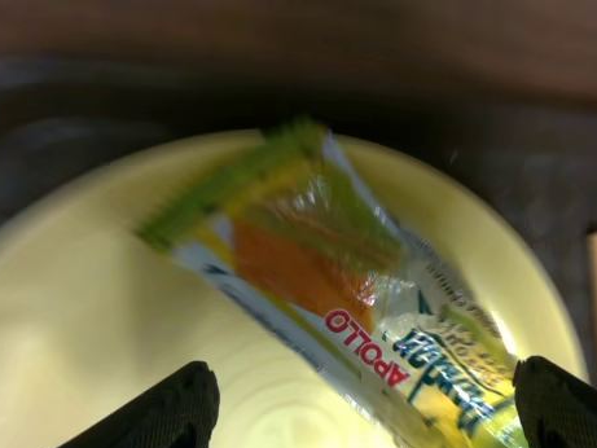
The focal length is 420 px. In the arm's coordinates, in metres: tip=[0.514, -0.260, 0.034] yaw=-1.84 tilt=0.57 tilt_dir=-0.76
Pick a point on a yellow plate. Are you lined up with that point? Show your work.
Yellow plate: at (78, 317)
Spot straight below the gripper: (330, 352)
Offset right in the picture ≈ -0.067 m
Offset up in the picture ≈ 0.012 m
Picture right, in the arm's axes = (cos(yaw), sin(yaw)) = (cos(-1.84), sin(-1.84)) = (-0.266, -0.964)
Picture up, in the arm's axes = (-sin(yaw), cos(yaw)) = (0.964, -0.266)
Move = offset right × picture right + offset up × picture up = -0.067 × (-0.266, -0.964) + 0.012 × (0.964, -0.266) = (0.029, 0.061) m
New position = tip + move = (0.514, -0.260) + (0.029, 0.061) = (0.543, -0.199) m
Distance to move = √(0.029² + 0.061²) = 0.068 m
Lined up (within 0.02 m)? 0.068 ≥ 0.02, so no
